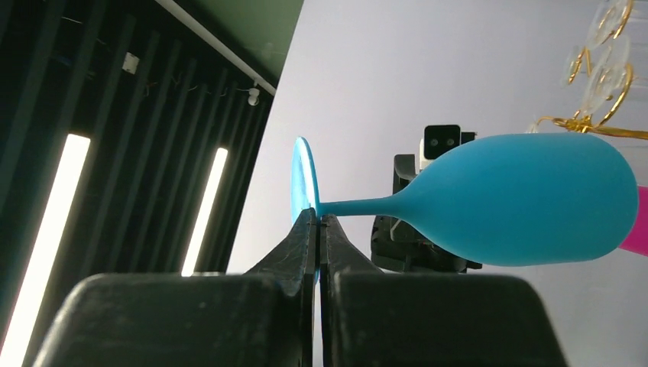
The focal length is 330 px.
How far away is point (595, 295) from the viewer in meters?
0.652

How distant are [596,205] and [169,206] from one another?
221.8 centimetres

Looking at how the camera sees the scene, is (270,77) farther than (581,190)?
Yes

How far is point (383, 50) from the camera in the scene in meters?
0.819

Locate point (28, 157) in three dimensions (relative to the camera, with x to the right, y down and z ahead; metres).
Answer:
(-1.218, -0.109, 1.340)

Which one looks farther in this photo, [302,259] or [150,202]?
[150,202]

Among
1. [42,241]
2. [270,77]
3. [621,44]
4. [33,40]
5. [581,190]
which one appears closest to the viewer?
[581,190]

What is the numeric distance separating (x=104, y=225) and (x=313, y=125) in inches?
57.76

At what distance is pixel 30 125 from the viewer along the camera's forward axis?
131.5 centimetres

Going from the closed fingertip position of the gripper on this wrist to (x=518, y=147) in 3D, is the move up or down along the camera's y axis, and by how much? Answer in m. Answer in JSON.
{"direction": "up", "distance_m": 0.032}

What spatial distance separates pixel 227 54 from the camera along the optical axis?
2.047 metres

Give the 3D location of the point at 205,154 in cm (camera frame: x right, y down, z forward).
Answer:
(-81.4, -20.7, 224.0)

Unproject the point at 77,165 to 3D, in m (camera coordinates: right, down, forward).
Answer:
(-1.108, -0.085, 1.459)

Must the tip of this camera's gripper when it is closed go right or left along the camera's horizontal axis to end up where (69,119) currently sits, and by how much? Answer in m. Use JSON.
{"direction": "left", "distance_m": 1.069}

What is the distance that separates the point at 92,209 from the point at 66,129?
1.445 ft

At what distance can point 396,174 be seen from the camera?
1.209 ft

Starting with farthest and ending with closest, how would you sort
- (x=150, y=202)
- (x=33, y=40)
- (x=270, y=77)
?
1. (x=270, y=77)
2. (x=150, y=202)
3. (x=33, y=40)

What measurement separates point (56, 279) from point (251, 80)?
1.633m

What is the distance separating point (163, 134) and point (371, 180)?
5.106 ft

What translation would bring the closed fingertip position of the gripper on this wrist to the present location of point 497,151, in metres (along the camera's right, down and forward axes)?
(0.076, -0.031, -0.010)

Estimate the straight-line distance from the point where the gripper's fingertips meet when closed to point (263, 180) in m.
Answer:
0.752

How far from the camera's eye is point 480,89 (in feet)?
2.450

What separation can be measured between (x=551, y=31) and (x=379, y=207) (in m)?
0.813

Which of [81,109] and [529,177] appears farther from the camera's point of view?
[81,109]

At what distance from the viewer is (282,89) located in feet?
2.921

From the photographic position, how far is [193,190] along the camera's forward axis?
224.8cm

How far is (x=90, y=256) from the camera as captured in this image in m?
1.631
